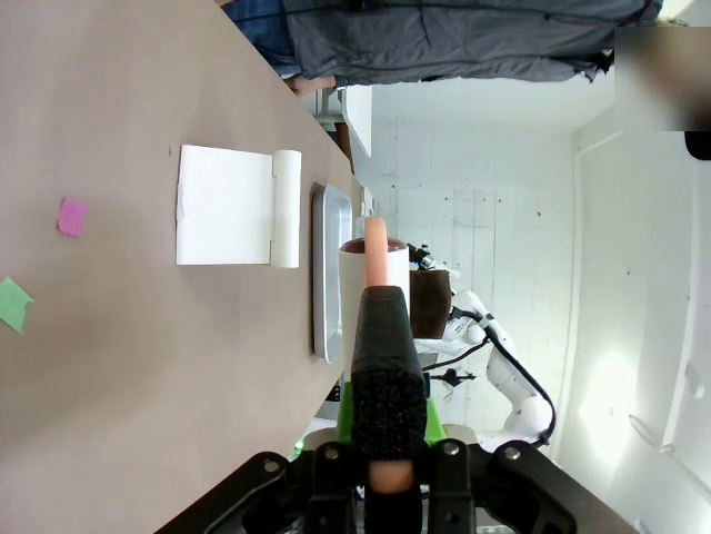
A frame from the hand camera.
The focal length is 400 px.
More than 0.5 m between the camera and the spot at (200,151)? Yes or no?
no
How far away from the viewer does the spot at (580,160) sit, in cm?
The camera sees the spot at (580,160) at a depth of 338 cm.
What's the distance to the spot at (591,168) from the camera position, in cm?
The spot at (591,168) is at a depth of 315 cm.
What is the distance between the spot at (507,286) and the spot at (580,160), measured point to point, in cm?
As the crow flies, the spot at (507,286) to the spot at (580,160) is 144 cm.
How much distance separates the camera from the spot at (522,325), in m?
The camera sees the spot at (522,325) at a depth of 3.66 m.
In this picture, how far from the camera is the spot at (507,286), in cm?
In camera coordinates, the spot at (507,286) has a depth of 367 cm.
